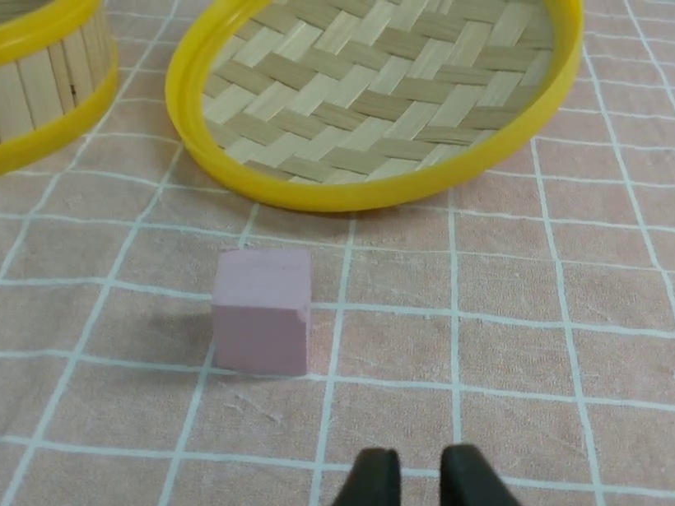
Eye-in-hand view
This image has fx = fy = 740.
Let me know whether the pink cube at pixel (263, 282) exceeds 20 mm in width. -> Yes.
